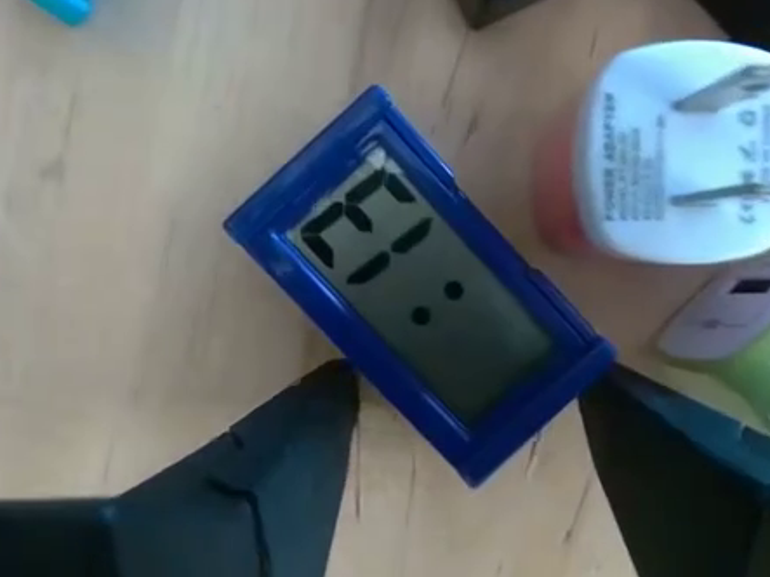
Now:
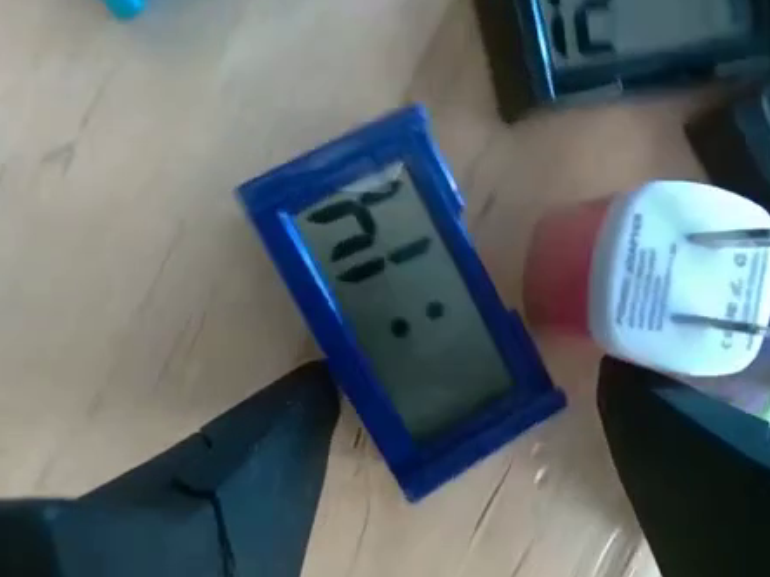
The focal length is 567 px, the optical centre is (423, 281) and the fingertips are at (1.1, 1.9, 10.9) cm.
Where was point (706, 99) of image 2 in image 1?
out of view
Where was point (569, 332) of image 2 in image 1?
[579, 251]
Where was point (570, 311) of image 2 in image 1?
[570, 225]
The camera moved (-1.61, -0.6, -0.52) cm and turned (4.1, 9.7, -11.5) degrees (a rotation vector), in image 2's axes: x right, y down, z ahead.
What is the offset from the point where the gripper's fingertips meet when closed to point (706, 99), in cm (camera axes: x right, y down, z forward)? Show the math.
In image 1: out of view, so can't triangulate
Depth: about 12.1 cm
Right of the camera = (x - centre x) * depth / focal length = (706 - 423) * 12.1 / 567 = 6.0 cm
Down from the camera = (y - centre y) * depth / focal length = (99 - 281) * 12.1 / 567 = -3.9 cm
From the fingertips = (right, down, depth) - fingertips = (6.0, -3.9, 12.1) - (1.1, 1.9, 10.9) = (4.9, -5.8, 1.2) cm
Is that point where the fingertips would close? no
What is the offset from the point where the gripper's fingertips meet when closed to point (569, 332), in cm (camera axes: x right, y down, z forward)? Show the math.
In image 1: (579, 251)
Lens distortion: small
With the camera's turn undone = (579, 251) rotated by (-4.1, -9.7, 11.5) degrees = (479, 313)
Parallax in x = 479 - 569 = -90 px
Pixels from centre = 479 - 423 = 56 px
Depth = (focal length * move right - pixels from centre * move ahead) / parallax = (567 * (-1.61) - 56 * (-0.52)) / (-90) = (-912.87 - (-29.12)) / (-90) = -883.75 / (-90) = 9.8 cm
Right of the camera = (x - centre x) * depth / focal length = (569 - 423) * 9.8 / 567 = 2.5 cm
Down from the camera = (y - centre y) * depth / focal length = (332 - 281) * 9.8 / 567 = 0.9 cm
From the fingertips = (right, down, depth) - fingertips = (2.5, 0.9, 9.8) - (1.1, 1.9, 10.9) = (1.4, -1.0, -1.1) cm
Is that point where the fingertips would close? maybe
